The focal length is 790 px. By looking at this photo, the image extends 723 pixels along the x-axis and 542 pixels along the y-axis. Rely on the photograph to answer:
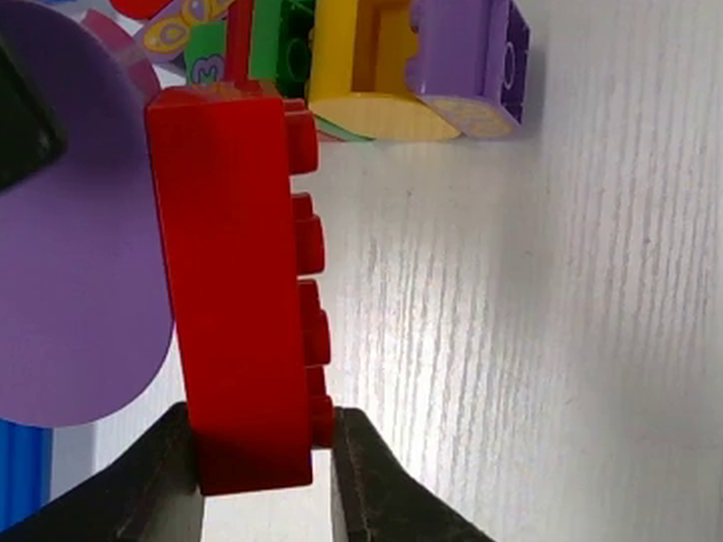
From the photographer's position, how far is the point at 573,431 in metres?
0.254

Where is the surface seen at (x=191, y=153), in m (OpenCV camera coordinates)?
(-0.024, -0.016, 0.110)

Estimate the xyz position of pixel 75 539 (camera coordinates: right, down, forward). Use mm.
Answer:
(-31, 29, 80)

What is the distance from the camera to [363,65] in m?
0.224

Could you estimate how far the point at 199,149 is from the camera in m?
0.110

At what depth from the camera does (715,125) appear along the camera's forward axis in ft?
0.802

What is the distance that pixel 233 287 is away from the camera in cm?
11.8

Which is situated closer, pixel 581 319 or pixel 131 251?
pixel 131 251

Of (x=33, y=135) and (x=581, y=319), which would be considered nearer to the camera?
(x=33, y=135)

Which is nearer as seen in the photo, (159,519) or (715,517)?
(159,519)

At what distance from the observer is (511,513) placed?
26.0 cm

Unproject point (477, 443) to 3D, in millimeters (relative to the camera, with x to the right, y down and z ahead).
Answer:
(39, 58, 266)

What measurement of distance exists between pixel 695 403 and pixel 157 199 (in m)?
0.190

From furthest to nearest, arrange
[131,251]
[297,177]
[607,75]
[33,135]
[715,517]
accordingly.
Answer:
[297,177] → [607,75] → [715,517] → [131,251] → [33,135]

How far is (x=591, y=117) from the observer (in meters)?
0.259

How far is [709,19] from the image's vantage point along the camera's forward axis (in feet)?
0.810

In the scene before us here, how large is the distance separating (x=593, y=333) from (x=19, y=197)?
192 mm

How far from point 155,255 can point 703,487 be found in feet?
0.637

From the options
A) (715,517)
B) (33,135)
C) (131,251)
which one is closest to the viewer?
(33,135)

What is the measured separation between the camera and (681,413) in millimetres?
242

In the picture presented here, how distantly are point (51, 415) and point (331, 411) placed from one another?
0.045 metres

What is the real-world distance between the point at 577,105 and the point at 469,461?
121 mm

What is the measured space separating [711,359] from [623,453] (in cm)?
3.9
